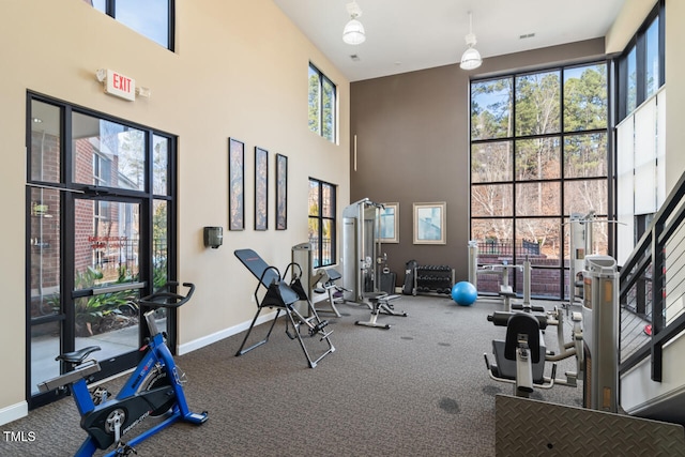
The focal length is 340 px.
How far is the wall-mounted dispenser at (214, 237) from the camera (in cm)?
441.4
